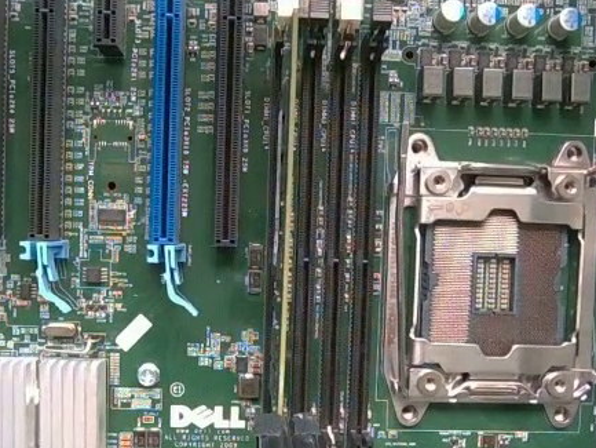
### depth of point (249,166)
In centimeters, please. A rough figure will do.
19 cm from the camera.

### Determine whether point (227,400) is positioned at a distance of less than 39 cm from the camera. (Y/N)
Y.

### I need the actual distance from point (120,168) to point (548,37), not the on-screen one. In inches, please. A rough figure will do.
My estimate is 6 in.

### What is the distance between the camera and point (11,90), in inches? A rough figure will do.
Roughly 7 in from the viewpoint.

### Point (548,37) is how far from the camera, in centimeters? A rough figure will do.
Close to 21 cm.

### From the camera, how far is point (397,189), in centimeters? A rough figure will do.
Around 19 cm.

